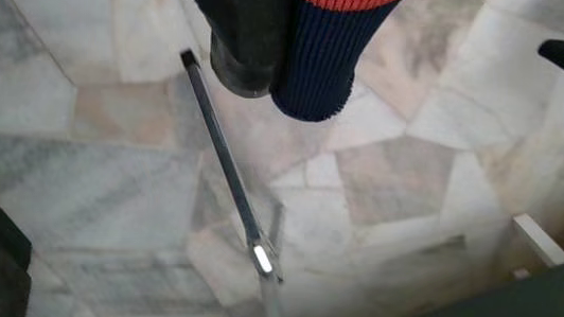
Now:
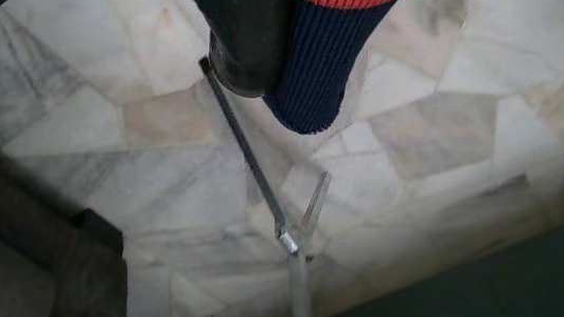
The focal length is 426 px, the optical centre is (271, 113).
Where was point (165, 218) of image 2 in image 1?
[90, 233]
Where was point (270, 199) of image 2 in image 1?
[249, 206]
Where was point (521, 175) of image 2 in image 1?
[460, 235]
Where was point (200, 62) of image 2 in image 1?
[183, 54]
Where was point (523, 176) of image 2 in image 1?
[462, 236]
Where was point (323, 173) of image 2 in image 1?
[279, 205]
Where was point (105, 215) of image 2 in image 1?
[16, 219]
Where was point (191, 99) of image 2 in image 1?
[160, 94]
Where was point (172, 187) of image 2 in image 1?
[109, 194]
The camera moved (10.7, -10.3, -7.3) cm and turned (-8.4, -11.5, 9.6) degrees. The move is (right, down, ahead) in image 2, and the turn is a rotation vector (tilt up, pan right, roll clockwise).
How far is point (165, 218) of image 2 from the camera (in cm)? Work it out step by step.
In image 1: (90, 233)
Lens distortion: small
Without the rotation = (90, 233) rotated by (8.4, 11.5, -9.6) degrees = (203, 182)
Disparity in x = 203 - 165 = 38 px
Pixels from centre = 203 - 271 = -68 px
Depth = (focal length · move right - pixels from centre · move ahead) / disparity = (426 · 10.7 - (-68) · (-7.3)) / 38 = (4558.2 - 496.4) / 38 = 4061.8 / 38 = 106.9 cm
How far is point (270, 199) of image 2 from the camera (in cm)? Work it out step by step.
In image 1: (249, 206)
Lens distortion: small
Without the rotation = (249, 206) rotated by (8.4, 11.5, -9.6) degrees = (345, 138)
Disparity in x = 345 - 270 = 75 px
Pixels from centre = 345 - 271 = 74 px
Depth = (focal length · move right - pixels from centre · move ahead) / disparity = (426 · 10.7 - 74 · (-7.3)) / 75 = (4558.2 - (-540.2)) / 75 = 5098.4 / 75 = 68.0 cm
